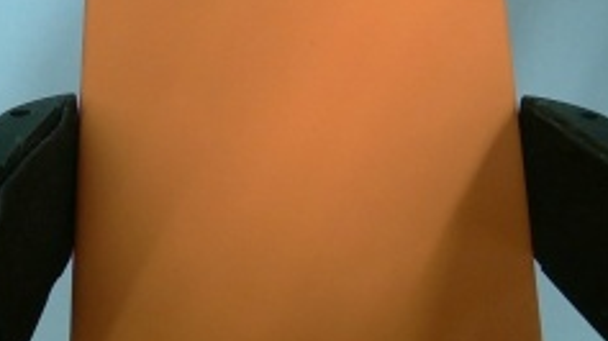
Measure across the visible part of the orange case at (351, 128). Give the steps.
Real size ~ 6.6 cm
Opposite edges: (83, 128), (514, 128)
Size in the image = 514 - 83 = 431 px
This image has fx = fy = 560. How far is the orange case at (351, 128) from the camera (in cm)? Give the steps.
Depth = focal length * real size / size in the image = 560 * 6.6 / 431 = 8.6 cm
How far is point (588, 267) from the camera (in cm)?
7.6
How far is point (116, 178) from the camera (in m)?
0.082
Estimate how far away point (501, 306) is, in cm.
8.3
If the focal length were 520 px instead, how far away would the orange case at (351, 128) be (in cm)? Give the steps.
Depth = focal length * real size / size in the image = 520 * 6.6 / 431 = 8.0 cm
